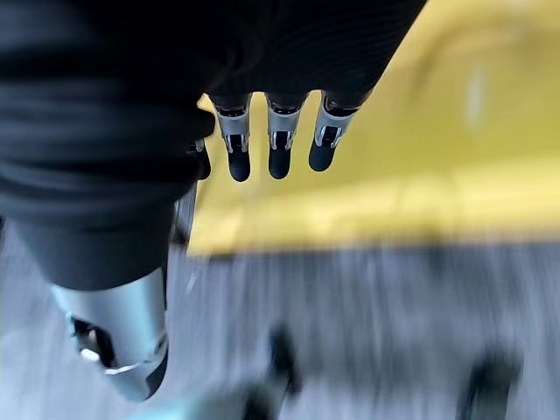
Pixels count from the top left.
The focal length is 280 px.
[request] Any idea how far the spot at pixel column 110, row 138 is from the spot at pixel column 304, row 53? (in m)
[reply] They're about 0.052 m apart.
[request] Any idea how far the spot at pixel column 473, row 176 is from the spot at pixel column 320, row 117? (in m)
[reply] They're about 0.151 m apart.
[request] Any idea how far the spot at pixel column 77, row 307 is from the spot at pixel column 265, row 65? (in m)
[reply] They're about 0.077 m apart.
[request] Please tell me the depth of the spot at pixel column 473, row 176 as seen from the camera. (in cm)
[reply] Roughly 21.5 cm from the viewpoint.
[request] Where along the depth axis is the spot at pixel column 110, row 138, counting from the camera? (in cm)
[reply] The depth is 4.4 cm.
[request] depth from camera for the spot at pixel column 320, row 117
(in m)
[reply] It's 0.145 m away.
